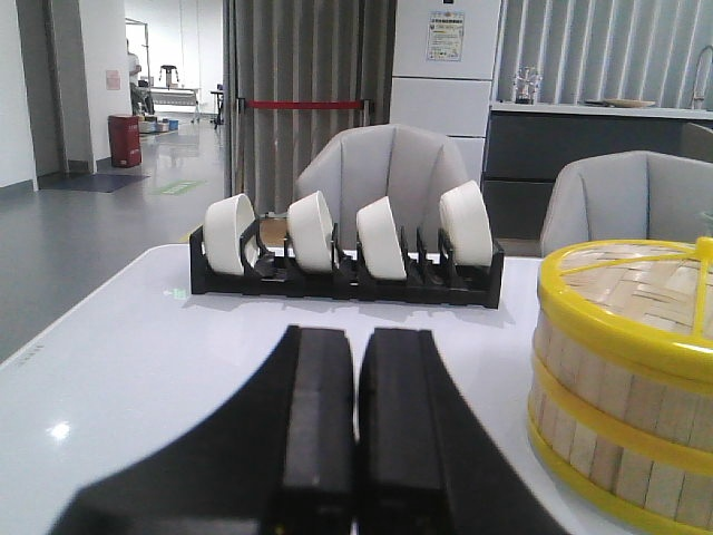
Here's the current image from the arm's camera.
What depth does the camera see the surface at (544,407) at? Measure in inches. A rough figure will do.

In camera coordinates, the surface at (544,407) has a depth of 17 inches.

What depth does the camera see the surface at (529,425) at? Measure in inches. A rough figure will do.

In camera coordinates, the surface at (529,425) has a depth of 18 inches.

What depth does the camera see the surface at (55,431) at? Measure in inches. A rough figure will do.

In camera coordinates, the surface at (55,431) has a depth of 17 inches.

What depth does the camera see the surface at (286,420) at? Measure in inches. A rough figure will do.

In camera coordinates, the surface at (286,420) has a depth of 3 inches.

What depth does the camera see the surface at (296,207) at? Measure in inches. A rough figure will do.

In camera coordinates, the surface at (296,207) has a depth of 29 inches.

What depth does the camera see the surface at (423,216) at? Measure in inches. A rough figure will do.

In camera coordinates, the surface at (423,216) has a depth of 61 inches.

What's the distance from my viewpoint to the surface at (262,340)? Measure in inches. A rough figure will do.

The surface at (262,340) appears at a camera distance of 24 inches.

